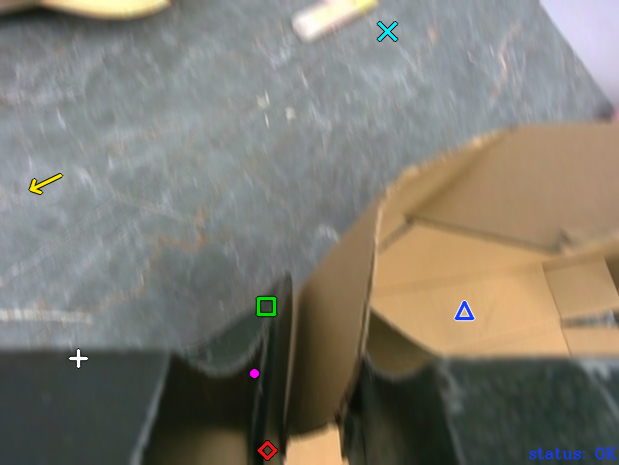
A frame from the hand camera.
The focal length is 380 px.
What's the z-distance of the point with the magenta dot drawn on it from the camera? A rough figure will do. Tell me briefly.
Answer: Close to 76mm.
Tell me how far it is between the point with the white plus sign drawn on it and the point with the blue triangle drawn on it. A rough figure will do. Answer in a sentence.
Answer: The distance is about 327mm.
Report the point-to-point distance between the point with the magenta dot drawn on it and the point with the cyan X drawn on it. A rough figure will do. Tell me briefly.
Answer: roughly 412mm
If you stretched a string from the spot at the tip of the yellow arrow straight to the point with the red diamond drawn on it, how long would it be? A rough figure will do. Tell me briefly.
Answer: 219mm
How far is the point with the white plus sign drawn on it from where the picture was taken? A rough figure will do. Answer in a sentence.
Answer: It's 34mm away.
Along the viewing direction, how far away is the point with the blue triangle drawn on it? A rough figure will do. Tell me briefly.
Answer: 320mm, roughly.
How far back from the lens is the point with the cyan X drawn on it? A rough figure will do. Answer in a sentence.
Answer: It's 398mm away.
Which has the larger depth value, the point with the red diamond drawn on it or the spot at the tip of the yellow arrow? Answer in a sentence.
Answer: The spot at the tip of the yellow arrow lies farther out.
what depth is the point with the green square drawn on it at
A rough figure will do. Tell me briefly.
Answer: 109mm from the camera.
